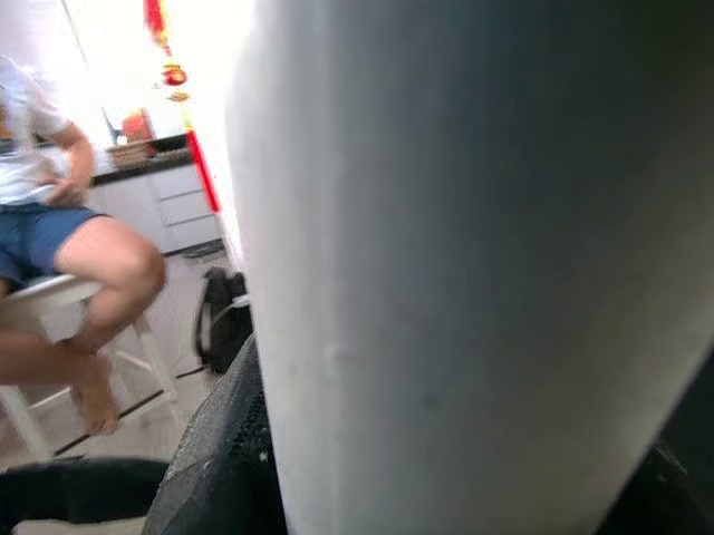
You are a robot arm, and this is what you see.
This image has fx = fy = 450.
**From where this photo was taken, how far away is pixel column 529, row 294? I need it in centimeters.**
I'd say 4.7 centimetres.

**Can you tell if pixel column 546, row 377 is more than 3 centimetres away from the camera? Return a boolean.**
true

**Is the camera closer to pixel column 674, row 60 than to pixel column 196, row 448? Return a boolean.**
true

